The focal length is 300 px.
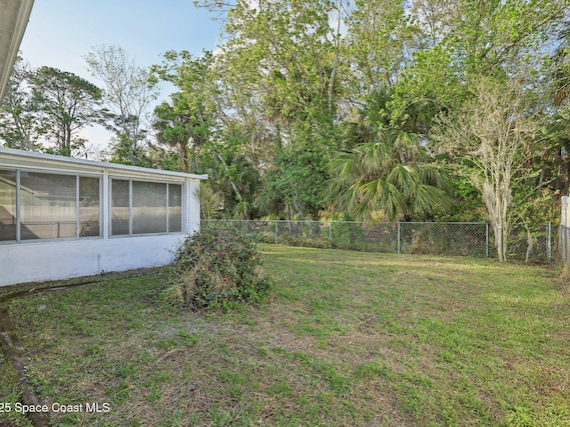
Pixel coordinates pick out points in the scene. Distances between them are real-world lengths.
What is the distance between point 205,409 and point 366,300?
9.35 ft

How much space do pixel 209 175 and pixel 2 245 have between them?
8.96 m

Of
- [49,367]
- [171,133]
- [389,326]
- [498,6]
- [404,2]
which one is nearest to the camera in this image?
[49,367]

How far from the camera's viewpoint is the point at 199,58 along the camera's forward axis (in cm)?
1272

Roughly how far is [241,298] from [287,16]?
9758 mm

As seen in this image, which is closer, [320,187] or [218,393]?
[218,393]

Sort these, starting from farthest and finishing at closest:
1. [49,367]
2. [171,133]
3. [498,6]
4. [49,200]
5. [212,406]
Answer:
[171,133]
[498,6]
[49,200]
[49,367]
[212,406]

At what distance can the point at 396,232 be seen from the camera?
9.05 meters

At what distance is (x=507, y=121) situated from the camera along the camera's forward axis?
22.8 ft

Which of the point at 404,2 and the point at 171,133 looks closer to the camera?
the point at 404,2

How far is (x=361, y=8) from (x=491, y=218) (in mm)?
7616

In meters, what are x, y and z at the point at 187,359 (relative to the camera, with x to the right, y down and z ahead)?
(-0.82, 1.24, 2.59)

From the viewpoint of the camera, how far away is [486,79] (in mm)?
7155

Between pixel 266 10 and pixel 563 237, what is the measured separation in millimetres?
10439

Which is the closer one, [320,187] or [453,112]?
[453,112]

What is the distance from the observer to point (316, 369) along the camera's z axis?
243 centimetres

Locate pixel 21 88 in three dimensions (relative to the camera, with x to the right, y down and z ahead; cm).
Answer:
(-1311, -625, 1547)

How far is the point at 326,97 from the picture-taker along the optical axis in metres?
11.6

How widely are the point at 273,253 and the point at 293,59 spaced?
6.89 metres

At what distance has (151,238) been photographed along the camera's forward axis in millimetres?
6931

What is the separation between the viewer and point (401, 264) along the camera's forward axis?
23.2 ft

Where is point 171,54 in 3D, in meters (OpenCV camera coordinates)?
(-4.71, -6.65, 12.75)

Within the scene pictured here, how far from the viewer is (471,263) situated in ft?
23.2
